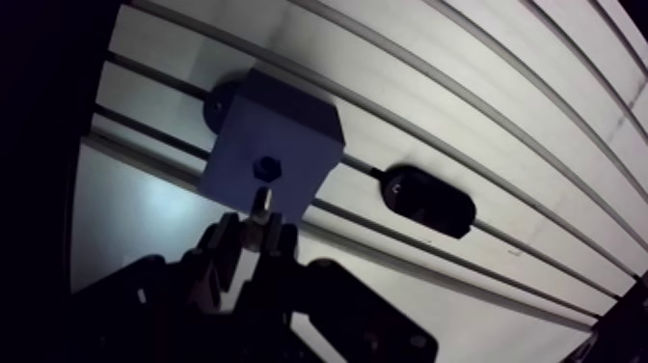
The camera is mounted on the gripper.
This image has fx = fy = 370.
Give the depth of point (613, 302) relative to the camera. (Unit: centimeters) 47.2 centimeters
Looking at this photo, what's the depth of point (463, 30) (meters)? 0.254 meters
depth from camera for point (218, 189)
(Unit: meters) 0.241 meters
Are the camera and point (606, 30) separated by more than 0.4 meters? no
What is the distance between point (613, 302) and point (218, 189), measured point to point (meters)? 0.654 meters
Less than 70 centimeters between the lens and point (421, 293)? yes
